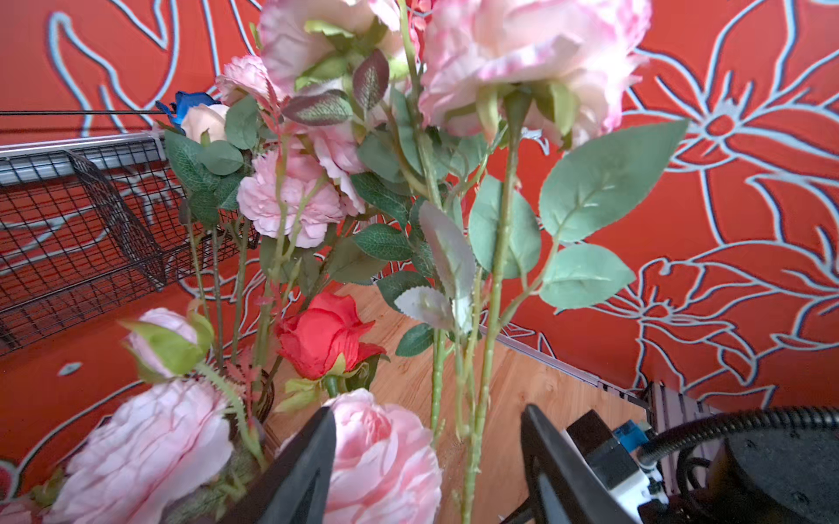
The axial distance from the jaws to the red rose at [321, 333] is 3.8 in.
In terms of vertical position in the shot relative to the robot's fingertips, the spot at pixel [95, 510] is further down.
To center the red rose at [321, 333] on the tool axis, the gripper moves 2.8 in to the left and 2.0 in down.
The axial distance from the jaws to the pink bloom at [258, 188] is 5.7 in.
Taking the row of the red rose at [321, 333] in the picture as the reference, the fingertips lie below it.
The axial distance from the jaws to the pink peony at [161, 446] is 0.7 in.
